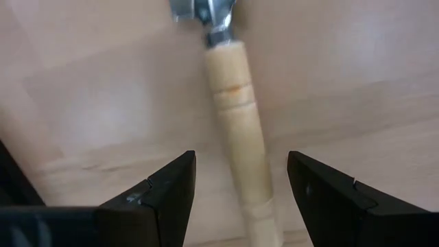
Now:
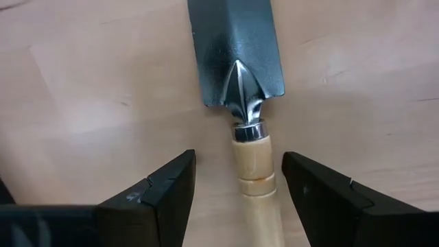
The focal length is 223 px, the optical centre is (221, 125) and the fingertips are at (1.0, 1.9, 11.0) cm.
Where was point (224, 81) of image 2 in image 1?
out of view
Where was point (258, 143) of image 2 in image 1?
[227, 48]
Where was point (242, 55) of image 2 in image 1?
out of view
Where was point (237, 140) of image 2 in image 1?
[207, 49]
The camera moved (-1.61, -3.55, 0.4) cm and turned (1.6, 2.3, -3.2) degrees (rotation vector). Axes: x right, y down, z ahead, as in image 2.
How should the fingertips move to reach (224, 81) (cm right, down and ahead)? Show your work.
Same point in image 1: out of view, so can't triangulate
Estimated depth ≈ 9.7 cm
Right of the camera = (x - centre x) · depth / focal length = (224 - 221) · 9.7 / 223 = 0.1 cm
Down from the camera = (y - centre y) · depth / focal length = (81 - 125) · 9.7 / 223 = -1.9 cm
Offset = (right, down, depth) - fingertips = (0.1, -1.9, 9.7) - (1.0, 1.9, 11.0) = (-0.9, -3.8, -1.3) cm
Between the fingers? no
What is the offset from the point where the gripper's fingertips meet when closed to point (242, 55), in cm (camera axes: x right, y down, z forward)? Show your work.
Same point in image 1: out of view, so can't triangulate
Estimated depth ≈ 9.4 cm
Right of the camera = (x - centre x) · depth / focal length = (242 - 221) · 9.4 / 223 = 0.9 cm
Down from the camera = (y - centre y) · depth / focal length = (55 - 125) · 9.4 / 223 = -3.0 cm
Offset = (right, down, depth) - fingertips = (0.9, -3.0, 9.4) - (1.0, 1.9, 11.0) = (-0.1, -4.9, -1.6) cm
Between the fingers? no
